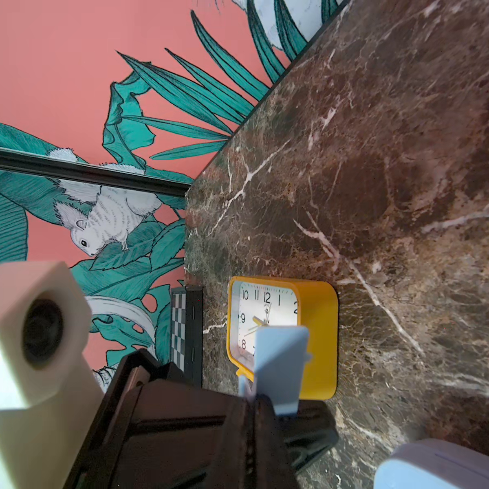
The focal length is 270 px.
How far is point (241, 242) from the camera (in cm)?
41.8
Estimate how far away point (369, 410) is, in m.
0.21
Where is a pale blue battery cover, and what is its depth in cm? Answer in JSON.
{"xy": [278, 366], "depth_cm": 9.2}
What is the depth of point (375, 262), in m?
0.21
